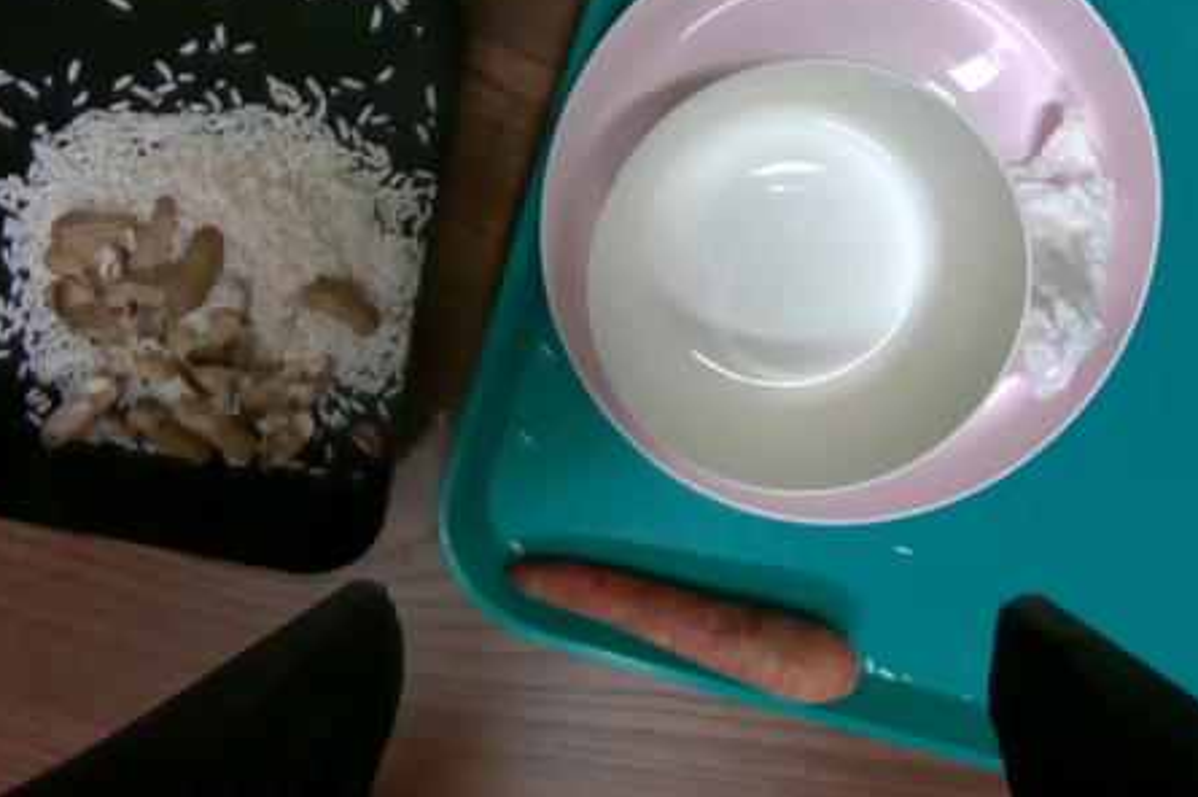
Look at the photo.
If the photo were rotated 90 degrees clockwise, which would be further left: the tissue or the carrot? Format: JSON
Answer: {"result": "the carrot"}
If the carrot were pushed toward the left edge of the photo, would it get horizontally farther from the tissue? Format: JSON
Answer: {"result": "yes"}
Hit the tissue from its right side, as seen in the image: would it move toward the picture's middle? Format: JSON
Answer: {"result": "yes"}
